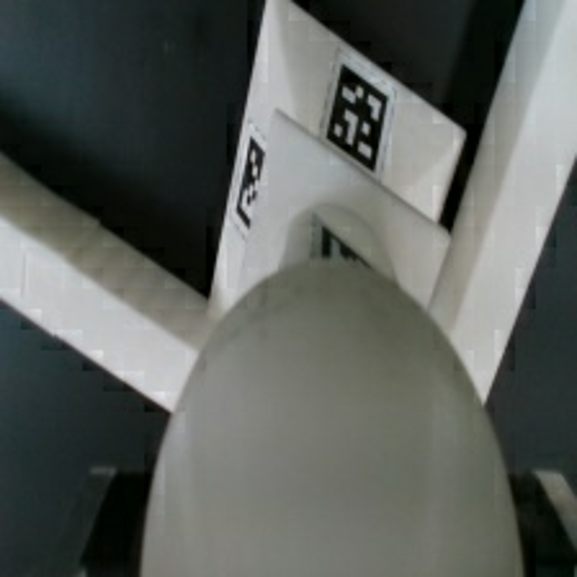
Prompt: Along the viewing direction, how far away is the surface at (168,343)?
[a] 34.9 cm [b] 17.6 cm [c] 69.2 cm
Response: b

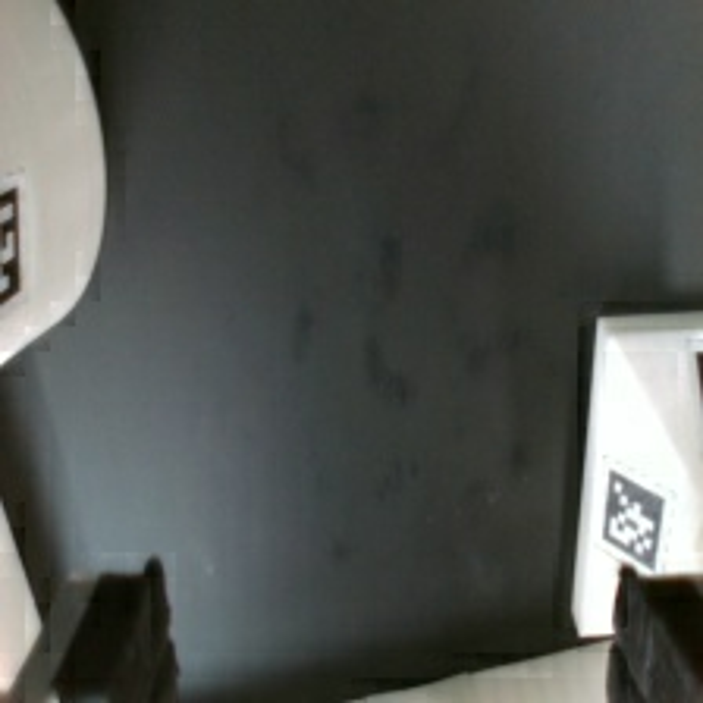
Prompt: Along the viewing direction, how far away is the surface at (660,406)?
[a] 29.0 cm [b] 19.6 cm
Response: b

